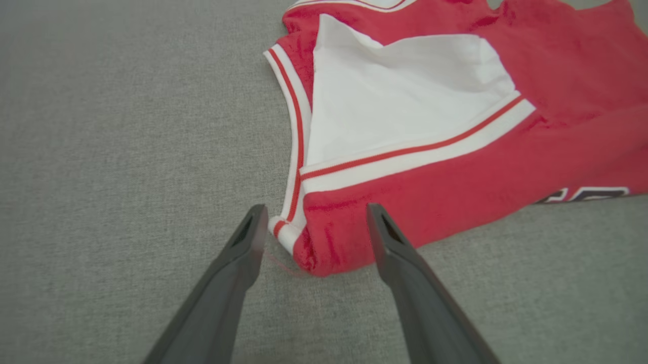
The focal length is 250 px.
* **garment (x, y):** column 455, row 172
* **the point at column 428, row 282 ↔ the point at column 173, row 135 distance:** 0.167 meters
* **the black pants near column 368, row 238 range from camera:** not in this picture
